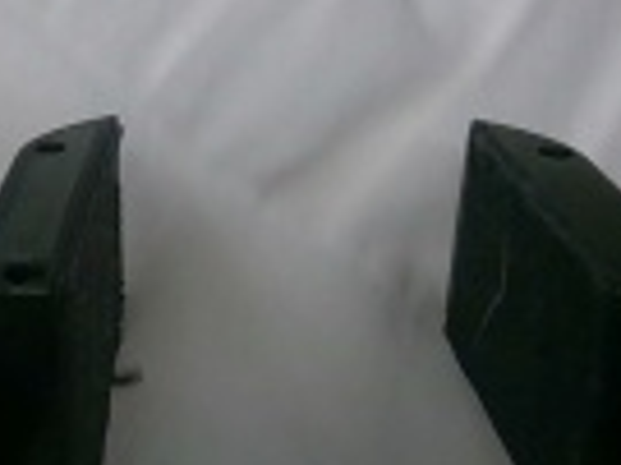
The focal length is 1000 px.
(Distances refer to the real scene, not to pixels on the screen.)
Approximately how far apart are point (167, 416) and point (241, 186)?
0.044 meters

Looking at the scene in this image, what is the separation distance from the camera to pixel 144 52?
0.548ft

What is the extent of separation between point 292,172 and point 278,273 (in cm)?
2.1

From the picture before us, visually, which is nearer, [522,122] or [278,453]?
[278,453]

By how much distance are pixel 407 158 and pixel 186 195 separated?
0.117ft

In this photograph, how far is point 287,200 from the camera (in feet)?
0.507

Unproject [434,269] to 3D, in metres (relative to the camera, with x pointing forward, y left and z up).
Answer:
(0.146, -0.017, -0.005)

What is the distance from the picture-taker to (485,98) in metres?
0.170

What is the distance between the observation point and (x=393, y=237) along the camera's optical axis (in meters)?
0.151

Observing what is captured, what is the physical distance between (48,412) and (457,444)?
0.061 metres

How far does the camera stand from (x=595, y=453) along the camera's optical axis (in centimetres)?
8.2

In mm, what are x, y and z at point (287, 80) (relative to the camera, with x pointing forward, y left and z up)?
(165, 4, 25)

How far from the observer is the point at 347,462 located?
0.123m

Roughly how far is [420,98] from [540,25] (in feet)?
0.093

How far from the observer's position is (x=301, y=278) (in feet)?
0.474

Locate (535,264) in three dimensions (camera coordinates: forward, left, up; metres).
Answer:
(0.091, -0.019, -0.003)

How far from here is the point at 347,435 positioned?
0.126 meters

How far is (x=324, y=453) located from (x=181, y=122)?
0.204 ft

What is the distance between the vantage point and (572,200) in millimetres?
92
